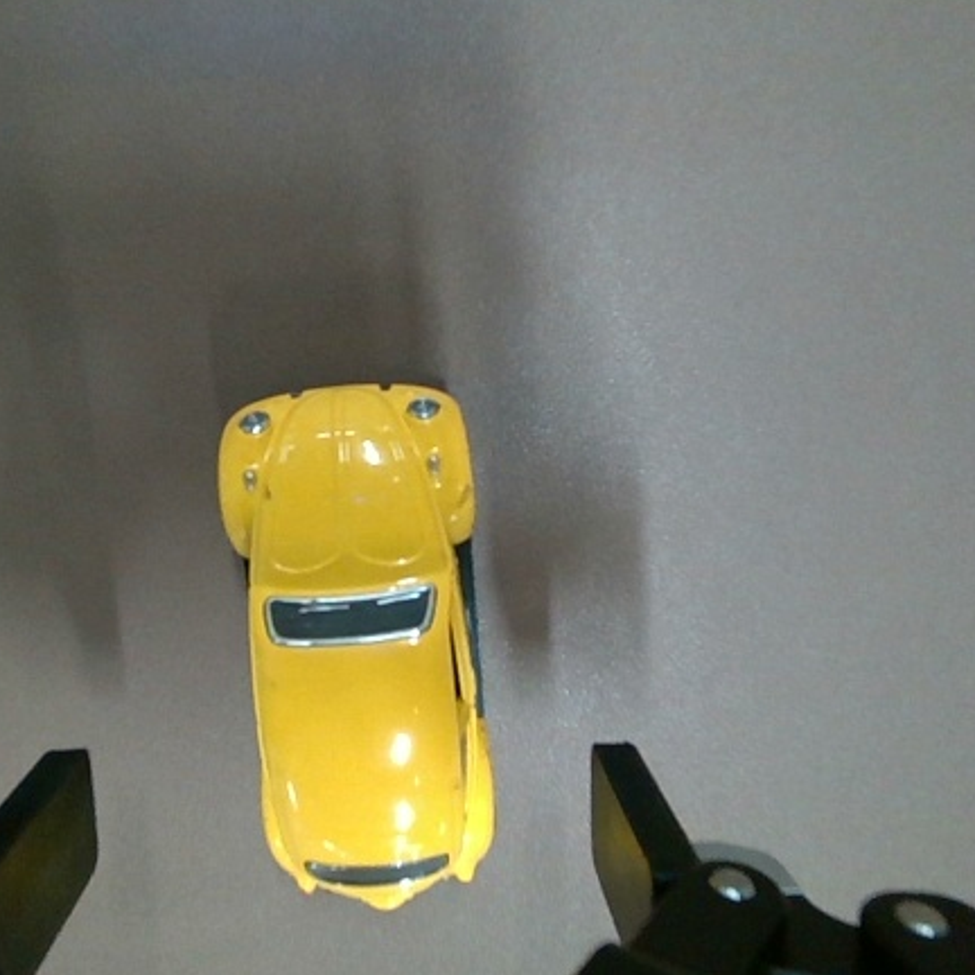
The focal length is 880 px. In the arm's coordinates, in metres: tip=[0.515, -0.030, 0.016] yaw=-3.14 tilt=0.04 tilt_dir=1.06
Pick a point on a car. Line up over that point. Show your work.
Car: pixel (353, 666)
Going straight down, the gripper lands at: (345, 759)
Error right in the image ≈ 0.003 m
Error up in the image ≈ 0.024 m
Image right, in the arm's axes = (cos(yaw), sin(yaw)) = (cos(-3.14), sin(-3.14)) = (-1.000, -0.002)
Image up, in the arm's axes = (-sin(yaw), cos(yaw)) = (0.002, -1.000)
Move = error right * image right + error up * image up = 0.003 * (-1.000, -0.002) + 0.024 * (0.002, -1.000) = (-0.003, -0.024) m
Goal = tip + move = (0.515, -0.030) + (-0.003, -0.024) = (0.512, -0.054) m
Distance to move = sqrt((-0.003)^2 + (-0.024)^2) = 0.024 m
Lined up already (within 0.02 m)? 0.024 >= 0.02, so no
